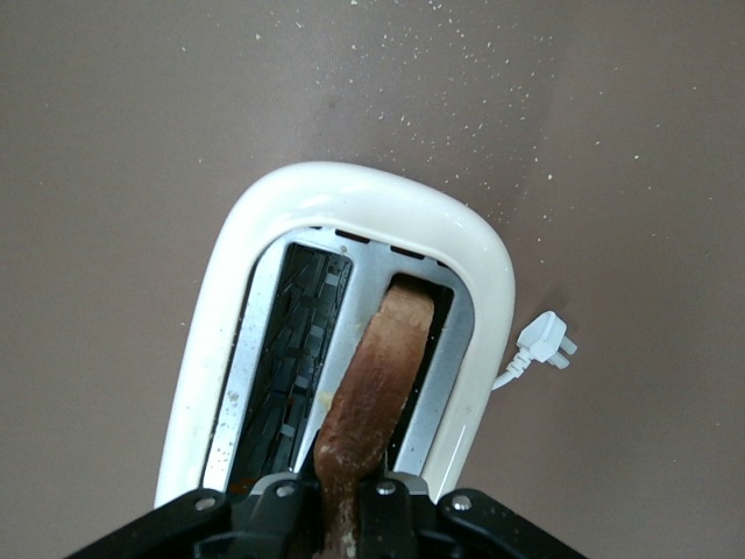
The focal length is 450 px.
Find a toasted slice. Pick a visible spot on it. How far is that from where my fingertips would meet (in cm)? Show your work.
Where the fingertips would meet: pixel (348, 455), depth ≈ 16.4 cm
Toasted slice: pixel (378, 384), depth ≈ 13.0 cm
Forward = object depth - fingertip depth = 13.0 - 16.4 = -3.4 cm
Right of the fingertips ≈ 1.1 cm
Down from the fingertips ≈ -3.3 cm
Straight-line distance = √(forward² + right² + down²) = √((-3.4)² + 1.1² + (-3.3)²) = 4.9 cm
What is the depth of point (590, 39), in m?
0.304
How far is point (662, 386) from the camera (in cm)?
36.3
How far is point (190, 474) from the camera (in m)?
0.188
